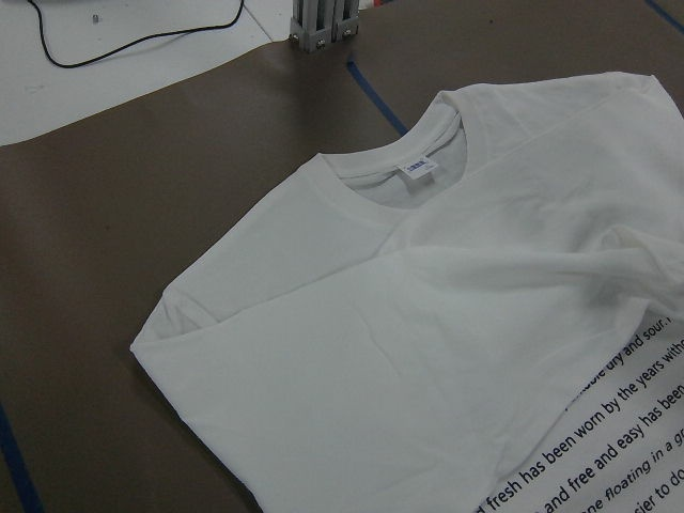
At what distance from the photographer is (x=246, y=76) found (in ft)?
1.616

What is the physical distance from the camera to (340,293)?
0.401 metres

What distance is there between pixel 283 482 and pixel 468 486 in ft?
0.418

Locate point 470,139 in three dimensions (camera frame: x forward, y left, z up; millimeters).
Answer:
(483, -125, 117)

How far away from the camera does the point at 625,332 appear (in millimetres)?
409

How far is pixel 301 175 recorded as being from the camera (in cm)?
44.6

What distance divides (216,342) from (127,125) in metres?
0.226

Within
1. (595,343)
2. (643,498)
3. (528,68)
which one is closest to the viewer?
(643,498)

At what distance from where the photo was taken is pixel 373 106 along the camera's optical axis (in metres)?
0.492

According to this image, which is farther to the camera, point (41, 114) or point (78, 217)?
point (41, 114)

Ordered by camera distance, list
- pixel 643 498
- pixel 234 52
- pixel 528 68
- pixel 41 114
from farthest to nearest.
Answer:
pixel 234 52, pixel 41 114, pixel 528 68, pixel 643 498

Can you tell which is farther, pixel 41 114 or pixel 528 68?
pixel 41 114

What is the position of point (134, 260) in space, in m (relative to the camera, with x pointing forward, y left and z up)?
(0.398, 0.167, -0.001)

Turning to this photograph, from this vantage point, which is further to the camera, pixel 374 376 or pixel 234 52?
pixel 234 52

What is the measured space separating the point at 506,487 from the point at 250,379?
0.643 feet

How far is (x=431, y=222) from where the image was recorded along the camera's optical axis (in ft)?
1.436

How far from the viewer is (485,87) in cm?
51.2

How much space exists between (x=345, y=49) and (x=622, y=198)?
0.312m

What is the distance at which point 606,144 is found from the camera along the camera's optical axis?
1.622 ft

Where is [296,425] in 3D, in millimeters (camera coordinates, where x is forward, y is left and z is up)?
(352, 33, -118)

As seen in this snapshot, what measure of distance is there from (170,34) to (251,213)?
1.222 feet

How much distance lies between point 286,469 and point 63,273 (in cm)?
22.8

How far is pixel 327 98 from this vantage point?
49.0cm
